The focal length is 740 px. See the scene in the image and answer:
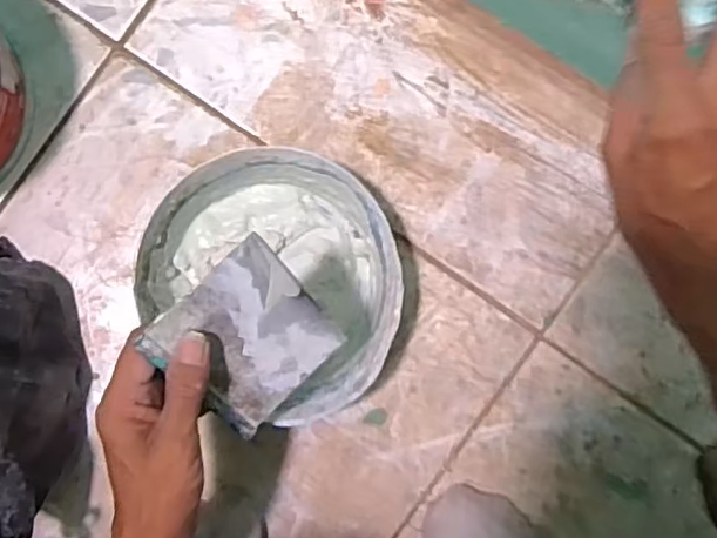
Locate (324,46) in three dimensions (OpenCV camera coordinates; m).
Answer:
(-0.031, -0.180, 0.597)

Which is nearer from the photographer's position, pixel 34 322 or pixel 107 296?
pixel 34 322

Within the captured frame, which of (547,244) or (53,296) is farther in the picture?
(547,244)

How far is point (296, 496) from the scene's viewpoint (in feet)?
1.901

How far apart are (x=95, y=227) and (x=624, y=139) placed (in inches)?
15.12

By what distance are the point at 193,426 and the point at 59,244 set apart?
0.828 ft

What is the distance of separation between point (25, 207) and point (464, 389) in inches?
14.85

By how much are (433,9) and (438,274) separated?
0.210 metres

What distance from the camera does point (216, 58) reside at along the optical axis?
58.8 cm

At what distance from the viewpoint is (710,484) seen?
1.320ft

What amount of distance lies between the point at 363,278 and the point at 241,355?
0.549 feet

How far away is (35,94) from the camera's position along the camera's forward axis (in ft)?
1.874

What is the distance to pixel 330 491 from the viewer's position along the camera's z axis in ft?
1.915

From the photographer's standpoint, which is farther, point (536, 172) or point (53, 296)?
point (536, 172)

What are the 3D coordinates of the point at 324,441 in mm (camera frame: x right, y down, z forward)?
(-31, 131, 584)

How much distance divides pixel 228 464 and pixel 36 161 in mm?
290

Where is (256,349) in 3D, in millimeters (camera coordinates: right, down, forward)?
(-64, 48, 445)

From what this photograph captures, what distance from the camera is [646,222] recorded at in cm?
41.2

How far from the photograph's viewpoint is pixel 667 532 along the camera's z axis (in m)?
0.596

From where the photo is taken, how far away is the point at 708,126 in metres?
0.376

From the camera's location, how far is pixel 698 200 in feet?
1.280
